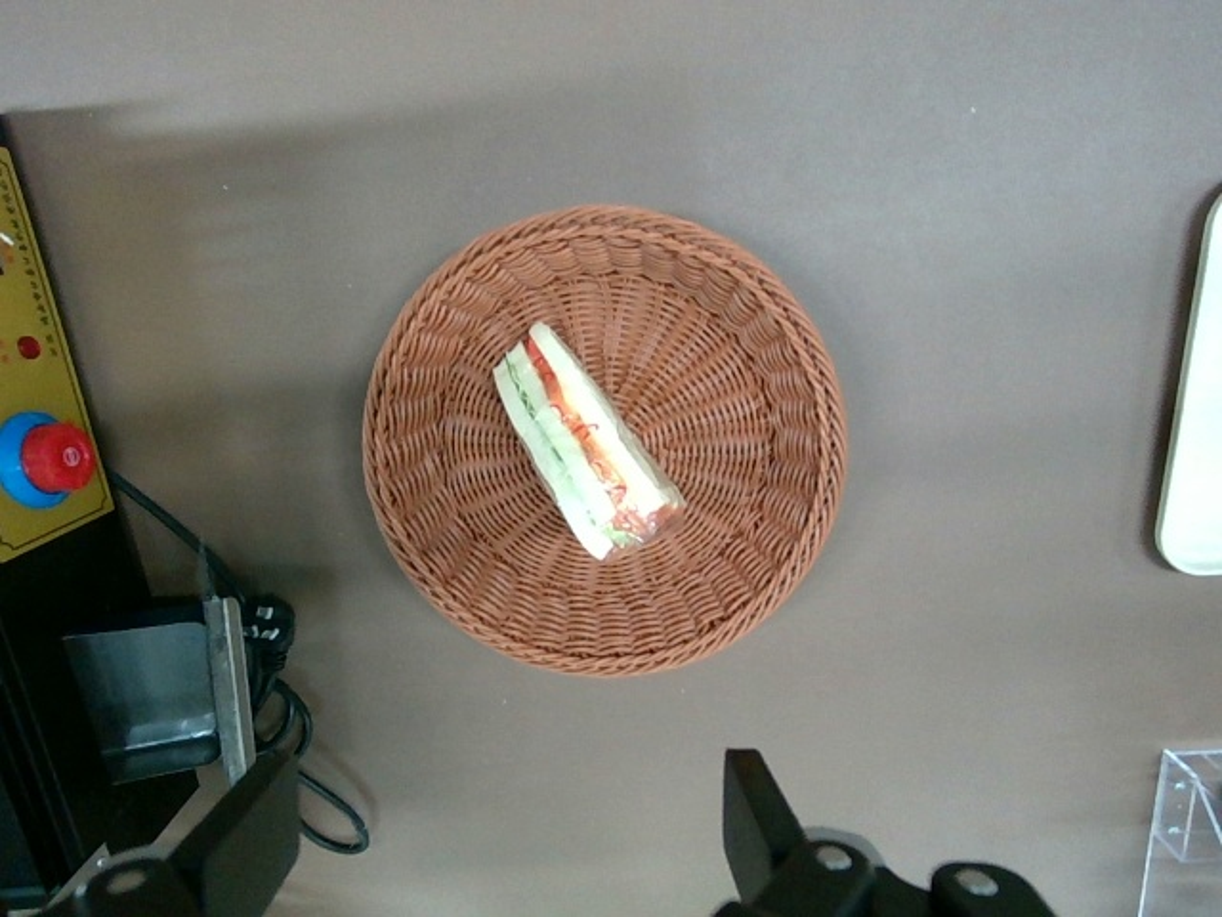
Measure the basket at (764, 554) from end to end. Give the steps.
Physical span ~ 29.1 cm
Edge pixels: (361, 441), (846, 441)
Span in pixels = 846 - 361 = 485 px
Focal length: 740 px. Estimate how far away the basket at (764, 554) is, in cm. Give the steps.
Depth = focal length * physical span / span in pixels = 740 * 29.1 / 485 = 44.4 cm
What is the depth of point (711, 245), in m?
0.42
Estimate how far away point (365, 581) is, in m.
0.53
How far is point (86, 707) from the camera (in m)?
0.44
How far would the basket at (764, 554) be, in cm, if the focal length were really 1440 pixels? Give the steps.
Depth = focal length * physical span / span in pixels = 1440 * 29.1 / 485 = 86.4 cm
